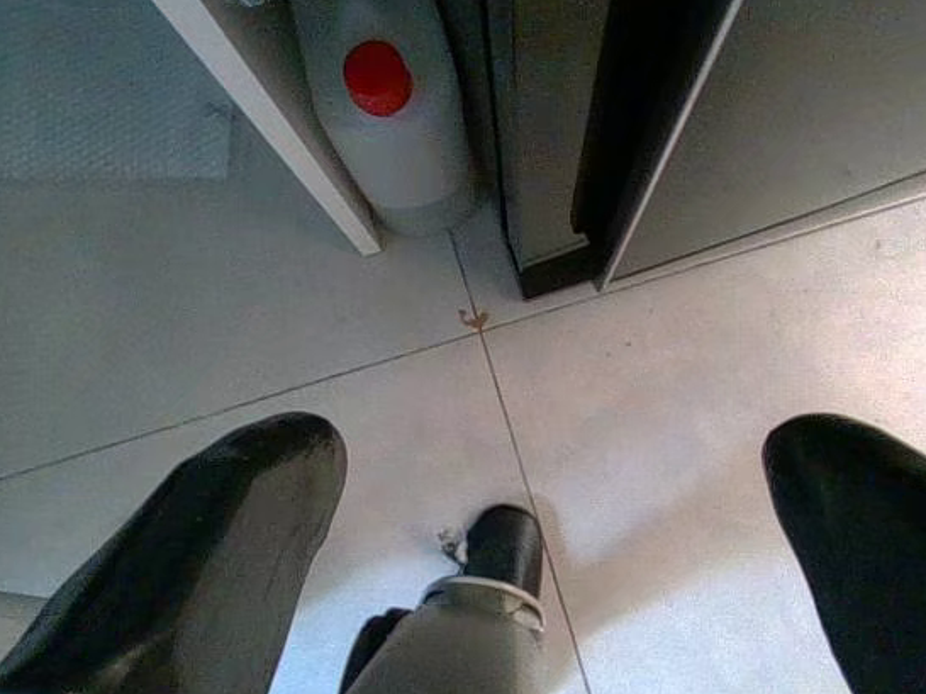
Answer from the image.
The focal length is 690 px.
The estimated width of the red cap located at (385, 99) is 43mm.
